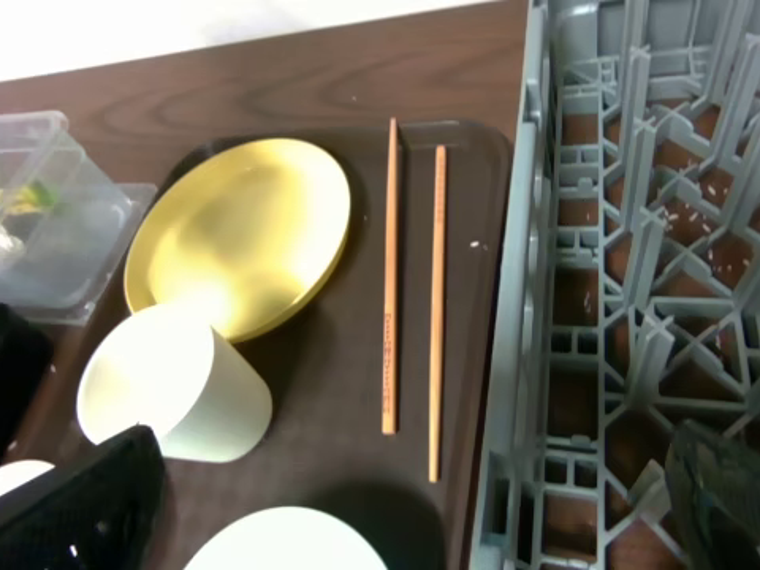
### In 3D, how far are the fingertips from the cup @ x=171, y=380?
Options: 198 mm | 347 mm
198 mm

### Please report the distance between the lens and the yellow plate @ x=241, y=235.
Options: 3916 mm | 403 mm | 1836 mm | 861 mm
403 mm

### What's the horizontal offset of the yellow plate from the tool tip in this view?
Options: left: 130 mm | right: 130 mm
left: 130 mm

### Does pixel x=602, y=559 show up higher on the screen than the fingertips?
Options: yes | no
no

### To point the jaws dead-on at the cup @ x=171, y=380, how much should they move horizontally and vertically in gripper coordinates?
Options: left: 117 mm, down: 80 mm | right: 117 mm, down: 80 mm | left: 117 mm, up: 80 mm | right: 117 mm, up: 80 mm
left: 117 mm, down: 80 mm

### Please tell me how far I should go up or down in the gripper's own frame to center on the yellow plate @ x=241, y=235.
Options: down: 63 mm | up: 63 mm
down: 63 mm

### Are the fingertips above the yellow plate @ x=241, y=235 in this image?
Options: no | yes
no

